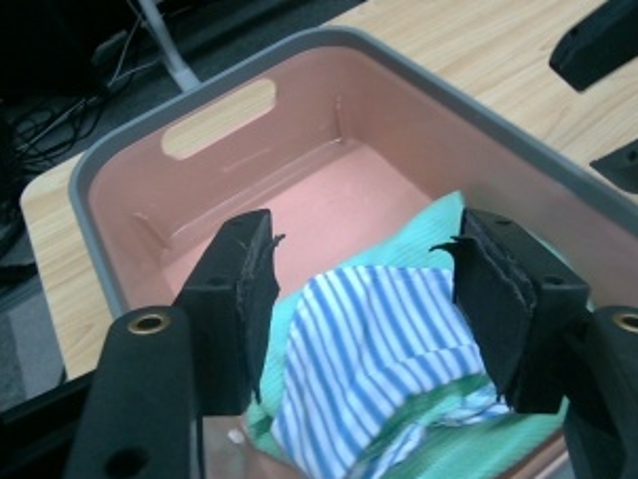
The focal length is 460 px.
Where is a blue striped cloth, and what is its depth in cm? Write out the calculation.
Position in the image: (381, 345)
Opposite edges: (330, 273), (404, 459)
Apparent size = sqrt((404 - 330)^2 + (459 - 273)^2) = 200 px
True size ≈ 9.8 cm
Depth = focal length * true size / apparent size = 460 * 9.8 / 200 = 22.5 cm
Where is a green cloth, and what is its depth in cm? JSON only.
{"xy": [465, 454], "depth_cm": 20.8}
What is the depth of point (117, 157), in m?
0.270
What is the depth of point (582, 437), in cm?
7.3
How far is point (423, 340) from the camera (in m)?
0.226
